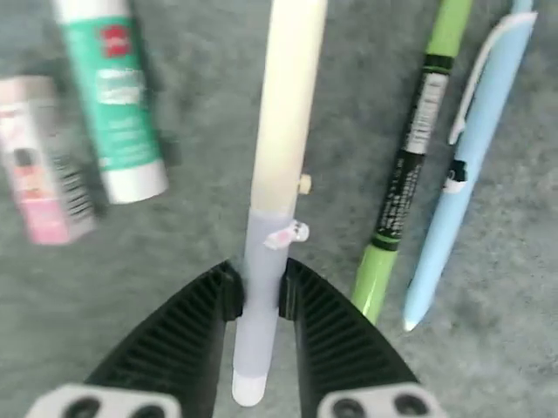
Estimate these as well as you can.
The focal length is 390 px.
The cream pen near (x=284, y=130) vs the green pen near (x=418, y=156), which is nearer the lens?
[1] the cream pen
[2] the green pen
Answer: [1]
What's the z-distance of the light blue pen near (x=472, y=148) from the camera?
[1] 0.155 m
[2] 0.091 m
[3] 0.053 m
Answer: [1]
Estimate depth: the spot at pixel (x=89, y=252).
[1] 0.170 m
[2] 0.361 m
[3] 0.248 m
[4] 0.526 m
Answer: [1]
